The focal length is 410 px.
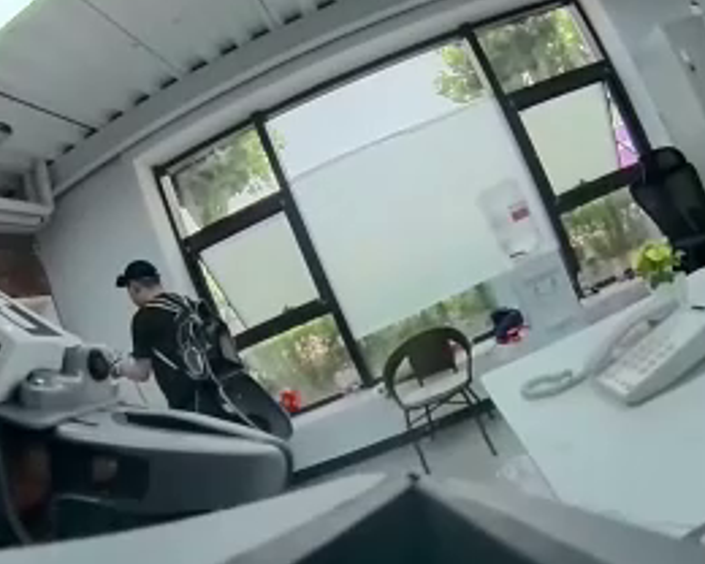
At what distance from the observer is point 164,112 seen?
106.80 inches

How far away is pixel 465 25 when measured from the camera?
105.64 inches

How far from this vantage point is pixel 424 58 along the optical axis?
2815 millimetres

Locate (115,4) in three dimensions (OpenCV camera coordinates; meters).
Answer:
(-1.270, -1.401, 1.783)

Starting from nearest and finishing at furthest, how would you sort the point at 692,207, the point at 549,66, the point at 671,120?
the point at 692,207 < the point at 671,120 < the point at 549,66

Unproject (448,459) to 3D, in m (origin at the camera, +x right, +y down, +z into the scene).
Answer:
(0.525, 1.020, 2.183)

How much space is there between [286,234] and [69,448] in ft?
9.676

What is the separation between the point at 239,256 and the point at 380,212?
112.0cm

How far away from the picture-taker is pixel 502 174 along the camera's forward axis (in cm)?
274.5

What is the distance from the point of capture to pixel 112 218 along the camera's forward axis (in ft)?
9.613

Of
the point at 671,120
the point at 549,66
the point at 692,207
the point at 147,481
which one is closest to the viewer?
the point at 147,481

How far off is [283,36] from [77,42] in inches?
50.24

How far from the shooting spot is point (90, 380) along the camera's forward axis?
21.0 cm

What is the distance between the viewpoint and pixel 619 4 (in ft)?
7.329

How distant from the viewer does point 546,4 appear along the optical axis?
2.596 meters

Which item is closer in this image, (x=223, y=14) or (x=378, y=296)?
(x=223, y=14)

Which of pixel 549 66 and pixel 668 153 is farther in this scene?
pixel 549 66

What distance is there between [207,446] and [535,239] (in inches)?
93.49

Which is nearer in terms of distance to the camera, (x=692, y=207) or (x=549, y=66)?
(x=692, y=207)

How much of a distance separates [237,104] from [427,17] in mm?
1439

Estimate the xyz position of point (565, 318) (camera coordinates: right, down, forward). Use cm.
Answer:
(120.7, 21.5, 212.9)

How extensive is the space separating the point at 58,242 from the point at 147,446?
369.4cm

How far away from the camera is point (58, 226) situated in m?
3.030
